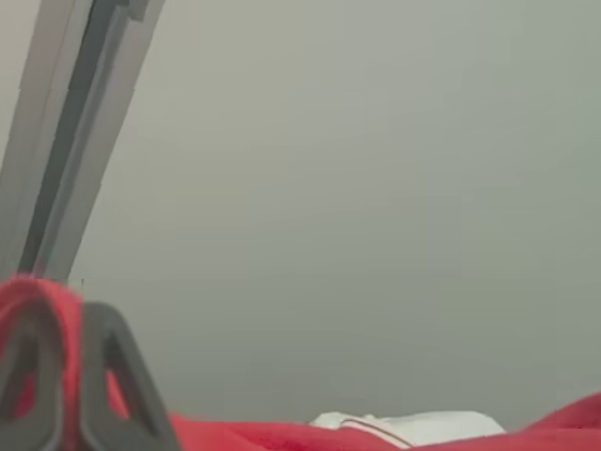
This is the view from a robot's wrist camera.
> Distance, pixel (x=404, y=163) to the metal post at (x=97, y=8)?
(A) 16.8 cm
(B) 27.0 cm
(B) 27.0 cm
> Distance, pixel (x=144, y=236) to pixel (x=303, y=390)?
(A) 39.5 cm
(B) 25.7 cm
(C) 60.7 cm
(B) 25.7 cm
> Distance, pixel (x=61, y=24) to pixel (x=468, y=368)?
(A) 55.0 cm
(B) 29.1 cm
(A) 55.0 cm
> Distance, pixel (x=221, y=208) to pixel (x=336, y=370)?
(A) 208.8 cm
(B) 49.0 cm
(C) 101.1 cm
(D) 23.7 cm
(D) 23.7 cm
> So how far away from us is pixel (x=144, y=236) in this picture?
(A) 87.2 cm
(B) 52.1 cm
(B) 52.1 cm
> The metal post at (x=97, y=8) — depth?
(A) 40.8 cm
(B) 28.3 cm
(A) 40.8 cm
